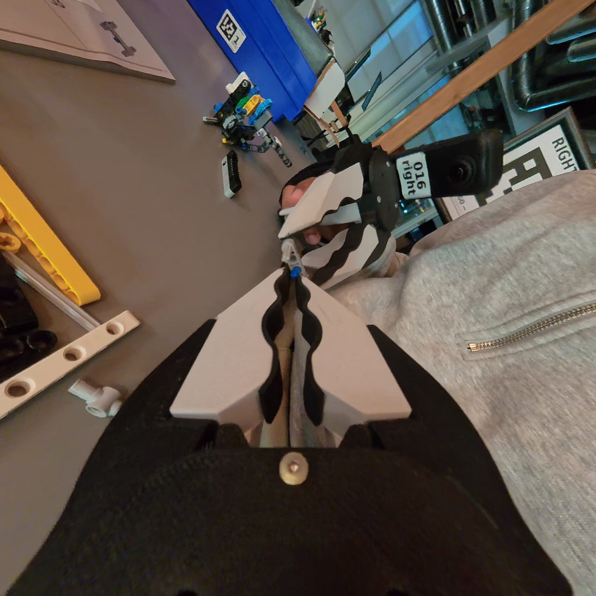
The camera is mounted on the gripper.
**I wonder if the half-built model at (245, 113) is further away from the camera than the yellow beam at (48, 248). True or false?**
True

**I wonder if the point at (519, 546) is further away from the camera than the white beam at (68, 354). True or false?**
False

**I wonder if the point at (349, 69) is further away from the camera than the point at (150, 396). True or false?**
True

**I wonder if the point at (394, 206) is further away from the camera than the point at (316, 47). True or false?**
False

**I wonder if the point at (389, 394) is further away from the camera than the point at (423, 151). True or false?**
False

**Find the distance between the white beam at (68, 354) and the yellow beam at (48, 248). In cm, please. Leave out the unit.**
4.3

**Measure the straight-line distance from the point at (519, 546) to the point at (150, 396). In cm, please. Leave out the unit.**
8.4

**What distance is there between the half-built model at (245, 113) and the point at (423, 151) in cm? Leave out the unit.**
18.4

